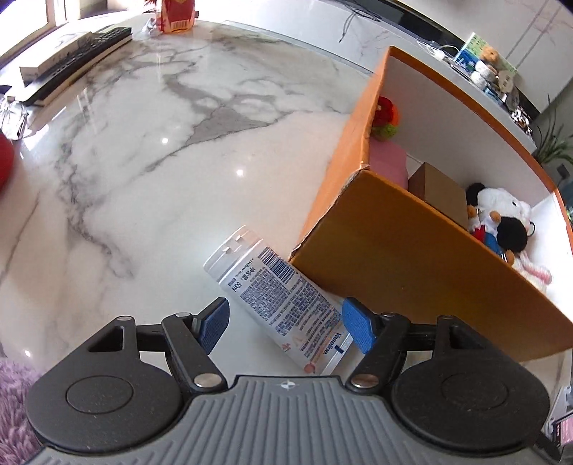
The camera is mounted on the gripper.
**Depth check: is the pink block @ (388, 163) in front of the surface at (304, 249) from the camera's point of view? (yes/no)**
no

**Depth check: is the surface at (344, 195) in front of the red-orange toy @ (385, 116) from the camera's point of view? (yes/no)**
yes

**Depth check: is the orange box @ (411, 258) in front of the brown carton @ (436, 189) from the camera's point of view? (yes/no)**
yes

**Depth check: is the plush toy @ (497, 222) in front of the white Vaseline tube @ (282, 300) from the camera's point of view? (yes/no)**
no

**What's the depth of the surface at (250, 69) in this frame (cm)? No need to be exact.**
30 cm

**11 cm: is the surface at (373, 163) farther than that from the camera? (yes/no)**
yes

